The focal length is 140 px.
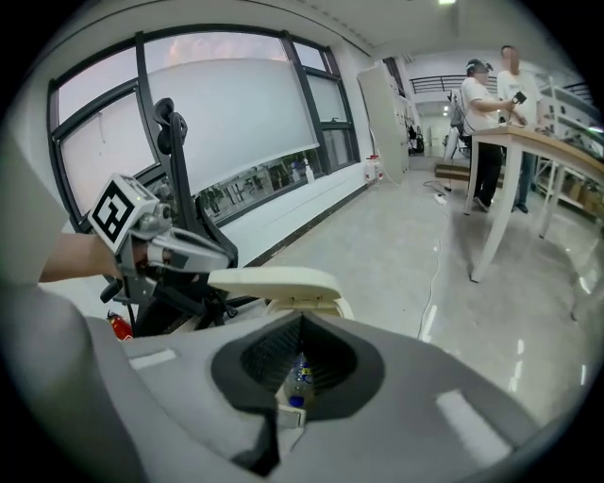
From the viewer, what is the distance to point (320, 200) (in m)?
1.516

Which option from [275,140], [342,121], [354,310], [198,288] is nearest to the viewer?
[198,288]

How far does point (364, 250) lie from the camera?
3.295 ft

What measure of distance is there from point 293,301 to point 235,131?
150.1 cm

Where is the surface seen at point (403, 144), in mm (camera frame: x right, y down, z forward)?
(1694, -1609, 1827)

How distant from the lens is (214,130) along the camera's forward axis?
0.945 meters

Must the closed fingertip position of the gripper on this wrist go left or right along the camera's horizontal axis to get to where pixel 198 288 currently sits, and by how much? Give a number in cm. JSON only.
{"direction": "left", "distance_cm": 38.0}

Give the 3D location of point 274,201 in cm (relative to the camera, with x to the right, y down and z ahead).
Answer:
(-28.5, -39.5, 139.5)

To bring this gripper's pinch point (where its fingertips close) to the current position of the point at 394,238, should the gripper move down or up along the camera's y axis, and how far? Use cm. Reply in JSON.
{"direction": "up", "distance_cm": 7.1}

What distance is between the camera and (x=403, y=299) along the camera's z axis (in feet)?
1.997

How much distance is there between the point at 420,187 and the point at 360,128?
53.74 inches

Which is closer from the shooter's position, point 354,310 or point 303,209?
point 354,310

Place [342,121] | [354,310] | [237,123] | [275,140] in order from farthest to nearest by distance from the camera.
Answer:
[342,121]
[275,140]
[237,123]
[354,310]

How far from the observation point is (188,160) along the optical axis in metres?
0.894

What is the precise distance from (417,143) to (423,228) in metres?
4.158

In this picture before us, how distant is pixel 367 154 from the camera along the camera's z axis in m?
2.133

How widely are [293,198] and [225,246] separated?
866mm

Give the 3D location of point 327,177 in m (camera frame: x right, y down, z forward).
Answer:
(0.322, -0.825, 1.770)

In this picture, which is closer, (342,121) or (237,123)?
(237,123)

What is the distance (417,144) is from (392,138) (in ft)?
8.971

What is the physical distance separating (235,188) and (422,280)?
162.6cm

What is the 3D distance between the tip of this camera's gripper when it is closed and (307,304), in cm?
24.3

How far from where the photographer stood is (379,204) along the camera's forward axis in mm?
1569

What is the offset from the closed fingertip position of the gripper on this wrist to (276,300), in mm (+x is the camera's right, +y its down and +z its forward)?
(-58, 95, 226)

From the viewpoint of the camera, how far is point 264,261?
1.232 meters

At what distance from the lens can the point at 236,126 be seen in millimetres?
1052
